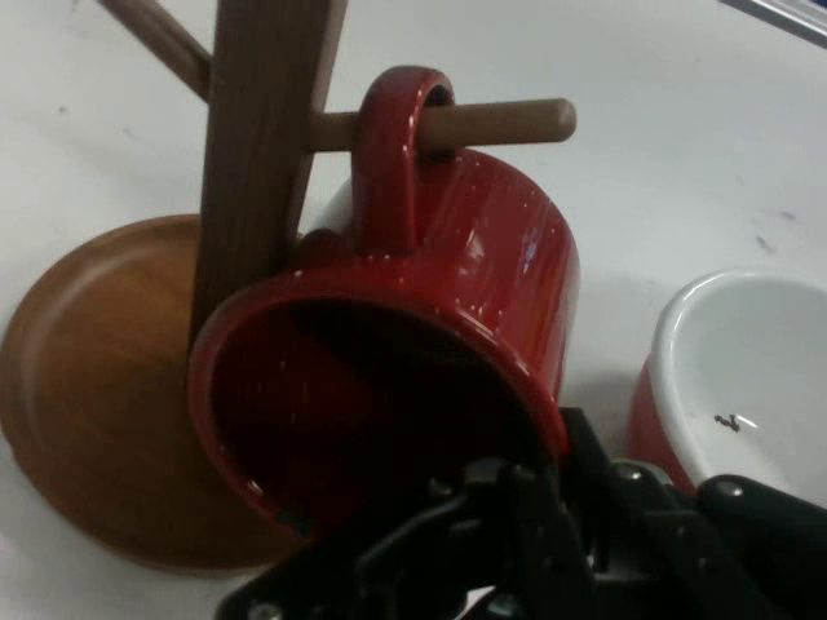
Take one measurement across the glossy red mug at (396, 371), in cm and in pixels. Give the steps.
Real size ≈ 10.5 cm
Edge pixels: (290, 526), (529, 181)
Apparent size = √((529 - 290)² + (526 - 181)²) = 420 px
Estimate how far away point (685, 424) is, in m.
0.258
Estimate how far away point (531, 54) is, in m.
0.509
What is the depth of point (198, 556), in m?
0.254
